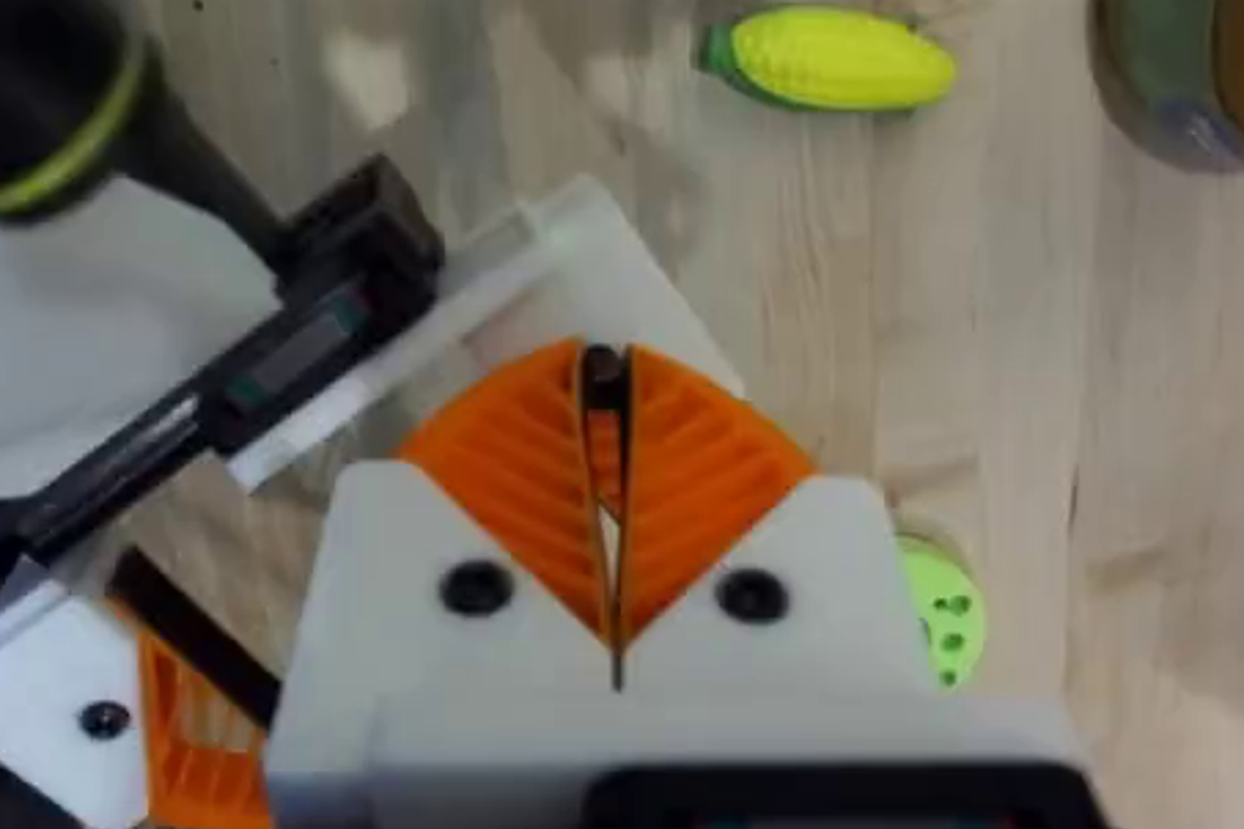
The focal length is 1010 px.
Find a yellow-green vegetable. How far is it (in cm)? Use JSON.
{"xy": [805, 56], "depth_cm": 33.4}
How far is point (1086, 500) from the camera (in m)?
0.444
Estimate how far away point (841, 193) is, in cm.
38.5
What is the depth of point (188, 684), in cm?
22.9
